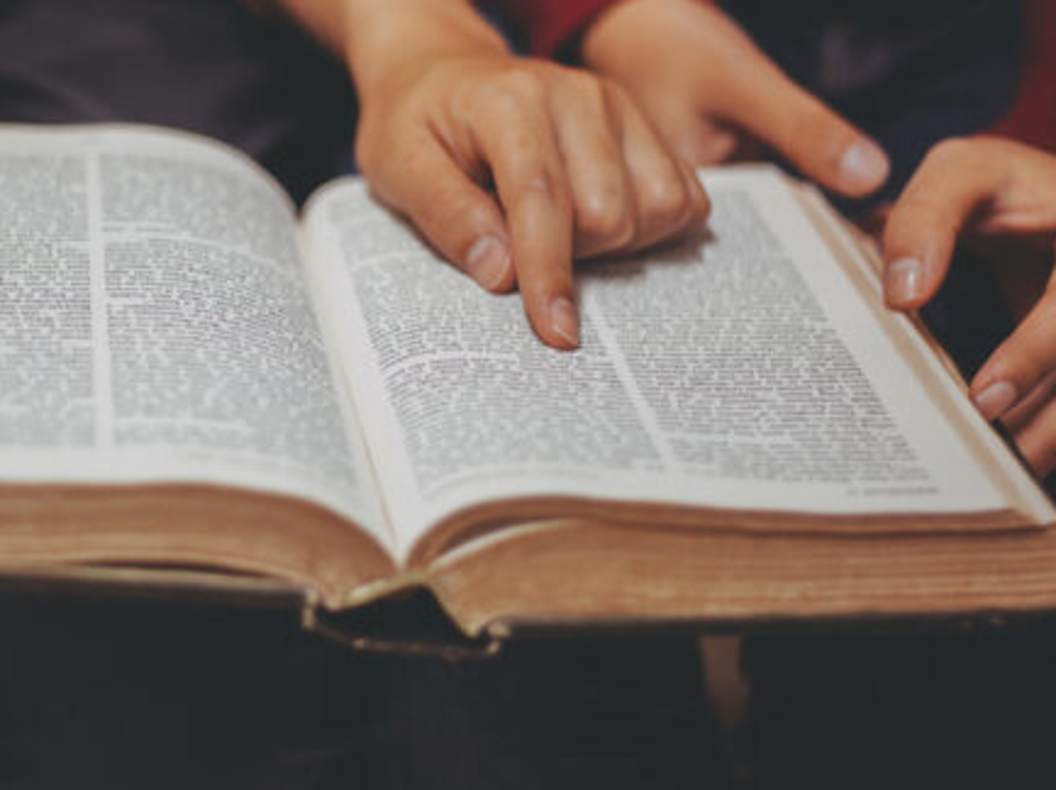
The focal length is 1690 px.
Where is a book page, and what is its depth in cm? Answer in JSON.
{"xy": [642, 374], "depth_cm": 44.2}
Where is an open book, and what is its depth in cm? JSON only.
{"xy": [315, 398], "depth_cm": 42.6}
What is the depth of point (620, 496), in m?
0.393
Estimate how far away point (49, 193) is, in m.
0.478
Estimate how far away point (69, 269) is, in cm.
44.8
